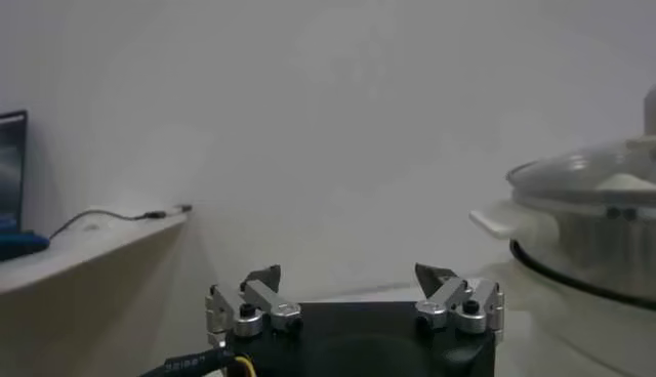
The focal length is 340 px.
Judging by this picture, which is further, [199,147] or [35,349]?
[35,349]

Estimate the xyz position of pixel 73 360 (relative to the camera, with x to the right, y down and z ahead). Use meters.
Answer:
(-0.554, 0.361, 0.715)

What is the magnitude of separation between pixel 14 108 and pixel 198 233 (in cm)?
44.5

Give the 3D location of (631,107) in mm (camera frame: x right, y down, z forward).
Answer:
(515, -145, 571)

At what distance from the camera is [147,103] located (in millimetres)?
641

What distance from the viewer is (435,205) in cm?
61.7

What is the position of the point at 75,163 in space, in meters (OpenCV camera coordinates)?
(-0.514, -0.057, 0.669)

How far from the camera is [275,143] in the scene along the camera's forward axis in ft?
2.064

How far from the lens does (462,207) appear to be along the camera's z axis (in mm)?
613

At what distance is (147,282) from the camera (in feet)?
2.236

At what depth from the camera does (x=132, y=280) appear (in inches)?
26.91

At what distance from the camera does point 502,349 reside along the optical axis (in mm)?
405

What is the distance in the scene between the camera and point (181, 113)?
638mm

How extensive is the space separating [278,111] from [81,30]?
1.343 ft

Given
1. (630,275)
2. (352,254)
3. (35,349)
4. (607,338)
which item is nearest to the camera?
(630,275)

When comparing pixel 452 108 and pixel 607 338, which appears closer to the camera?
pixel 607 338

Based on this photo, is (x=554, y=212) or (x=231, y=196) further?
(x=231, y=196)

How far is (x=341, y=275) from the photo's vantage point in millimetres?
646

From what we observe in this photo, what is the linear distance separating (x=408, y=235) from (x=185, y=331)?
49.3 cm

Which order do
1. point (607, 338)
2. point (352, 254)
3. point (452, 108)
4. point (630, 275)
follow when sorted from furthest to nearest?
point (352, 254)
point (452, 108)
point (607, 338)
point (630, 275)

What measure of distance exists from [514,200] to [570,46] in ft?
1.426

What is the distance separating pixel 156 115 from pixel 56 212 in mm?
298

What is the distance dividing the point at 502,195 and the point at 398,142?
8.28 inches
